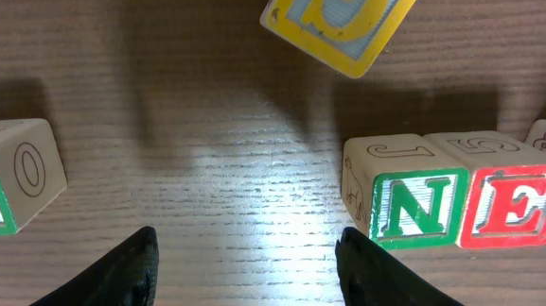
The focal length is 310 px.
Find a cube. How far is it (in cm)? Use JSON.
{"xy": [502, 224], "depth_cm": 9.7}
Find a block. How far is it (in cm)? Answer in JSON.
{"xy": [2, 172], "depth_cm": 9.3}
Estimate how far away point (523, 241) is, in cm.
10.0
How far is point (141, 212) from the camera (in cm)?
13.1
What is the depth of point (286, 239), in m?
0.136
